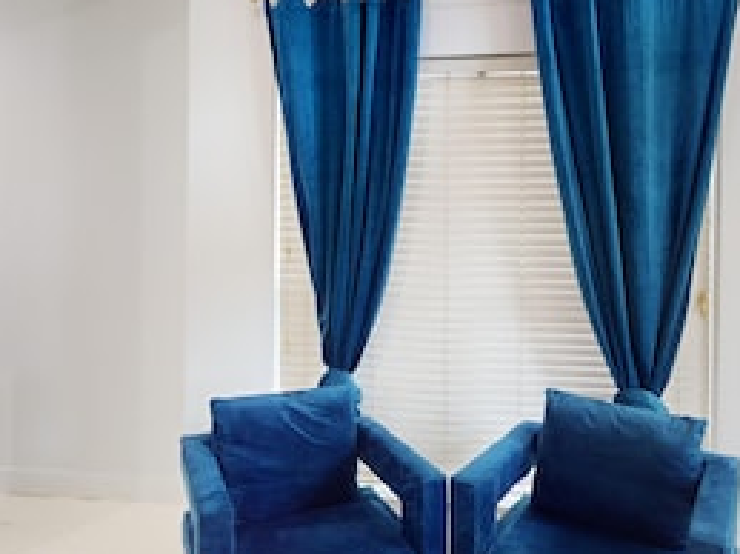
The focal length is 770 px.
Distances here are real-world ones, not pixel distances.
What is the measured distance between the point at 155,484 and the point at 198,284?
1258 millimetres

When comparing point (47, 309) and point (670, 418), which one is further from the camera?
point (47, 309)

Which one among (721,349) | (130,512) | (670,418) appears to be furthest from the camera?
(130,512)

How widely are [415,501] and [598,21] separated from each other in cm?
187

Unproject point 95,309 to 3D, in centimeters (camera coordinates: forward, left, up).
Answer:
(393, 142, -17)

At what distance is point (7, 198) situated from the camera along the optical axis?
396cm

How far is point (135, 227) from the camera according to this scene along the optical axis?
3.90 m

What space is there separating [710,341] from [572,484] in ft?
3.25

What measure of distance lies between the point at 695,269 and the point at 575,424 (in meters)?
0.92

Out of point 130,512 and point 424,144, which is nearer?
point 424,144

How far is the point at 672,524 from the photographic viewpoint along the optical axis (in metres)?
2.27

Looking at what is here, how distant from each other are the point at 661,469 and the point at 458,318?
3.47 feet

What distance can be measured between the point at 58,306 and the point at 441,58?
7.64 ft

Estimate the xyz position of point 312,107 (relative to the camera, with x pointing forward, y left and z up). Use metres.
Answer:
(3.02, 0.23, 0.67)

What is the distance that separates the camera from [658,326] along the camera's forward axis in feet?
9.30

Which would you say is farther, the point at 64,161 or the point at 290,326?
the point at 64,161

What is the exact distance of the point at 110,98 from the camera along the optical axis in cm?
389

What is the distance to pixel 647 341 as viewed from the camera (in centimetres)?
282

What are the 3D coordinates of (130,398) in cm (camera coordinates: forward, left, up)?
(390, 123, -62)

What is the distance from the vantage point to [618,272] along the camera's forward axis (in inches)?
111

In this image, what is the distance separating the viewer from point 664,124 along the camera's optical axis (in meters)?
2.83

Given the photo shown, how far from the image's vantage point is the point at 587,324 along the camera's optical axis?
3062mm

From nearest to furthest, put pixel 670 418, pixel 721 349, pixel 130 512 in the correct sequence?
pixel 670 418 → pixel 721 349 → pixel 130 512
